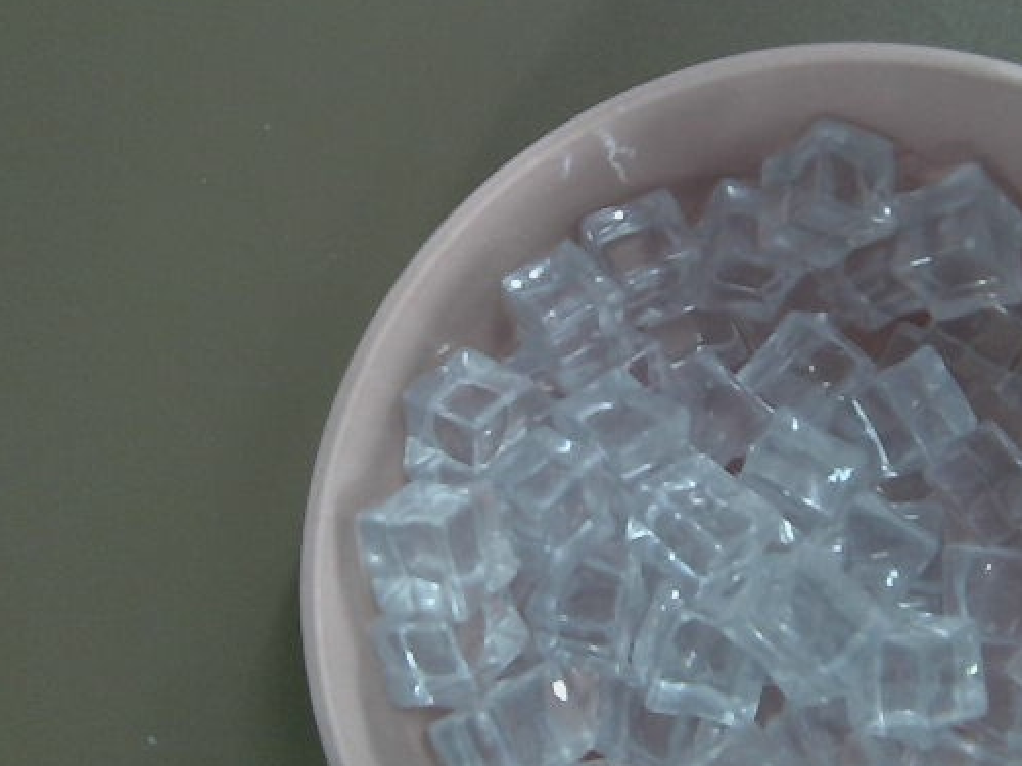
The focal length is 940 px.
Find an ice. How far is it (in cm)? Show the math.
Position in the image: (436, 544)
Opposite edges: (410, 485), (461, 619)
Span in pixels = √((461 - 410)² + (619 - 485)²) = 143 px
Real span ≈ 3.0 cm
Depth = focal length × real span / span in pixels = 940 × 3.0 / 143 = 19.7 cm
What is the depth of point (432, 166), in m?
0.28
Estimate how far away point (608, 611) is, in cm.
20.9
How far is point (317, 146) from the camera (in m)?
0.28
